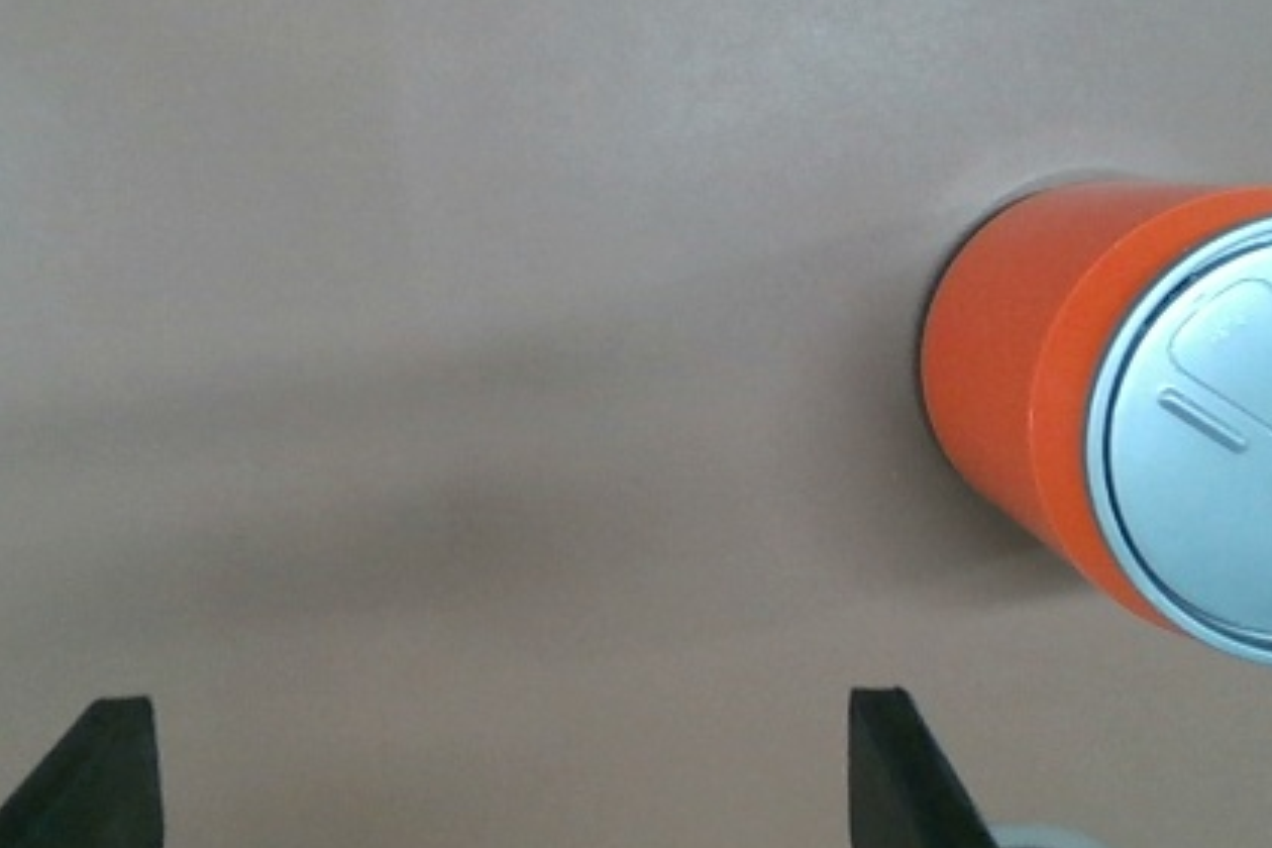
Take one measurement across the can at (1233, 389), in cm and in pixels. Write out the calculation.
Physical span ~ 16.7 cm
Endpoints: (1224, 650), (1241, 190)
Span in pixels = sqrt((1241 - 1224)**2 + (650 - 190)**2) = 460 px
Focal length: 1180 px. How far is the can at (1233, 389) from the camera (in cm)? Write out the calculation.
Depth = focal length * physical span / span in pixels = 1180 * 16.7 / 460 = 42.8 cm
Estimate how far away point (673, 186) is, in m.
0.618
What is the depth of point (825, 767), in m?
0.645
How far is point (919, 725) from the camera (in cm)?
15.7
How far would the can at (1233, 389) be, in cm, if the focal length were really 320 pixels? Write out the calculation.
Depth = focal length * physical span / span in pixels = 320 * 16.7 / 460 = 11.6 cm
